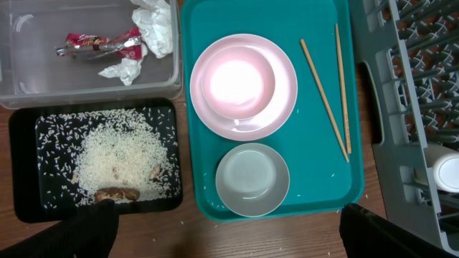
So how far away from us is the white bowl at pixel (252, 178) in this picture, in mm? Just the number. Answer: 421
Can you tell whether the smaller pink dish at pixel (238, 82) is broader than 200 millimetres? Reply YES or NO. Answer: NO
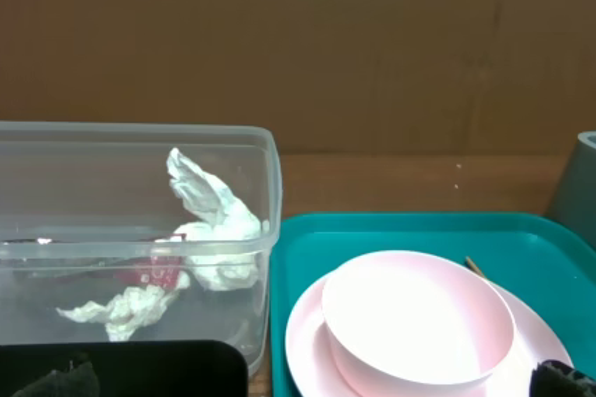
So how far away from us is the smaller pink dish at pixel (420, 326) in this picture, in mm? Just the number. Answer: 326
